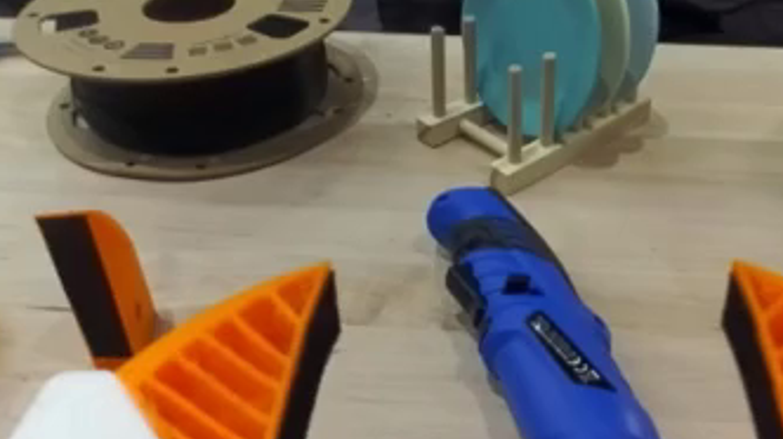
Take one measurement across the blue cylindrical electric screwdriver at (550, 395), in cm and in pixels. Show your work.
True size ~ 4.2 cm
Edges: (514, 414), (613, 365)
Size in the image = sqrt((613 - 514)**2 + (414 - 365)**2) = 110 px
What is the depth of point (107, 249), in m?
0.346
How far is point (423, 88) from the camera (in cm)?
58.8
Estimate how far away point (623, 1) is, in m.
0.463
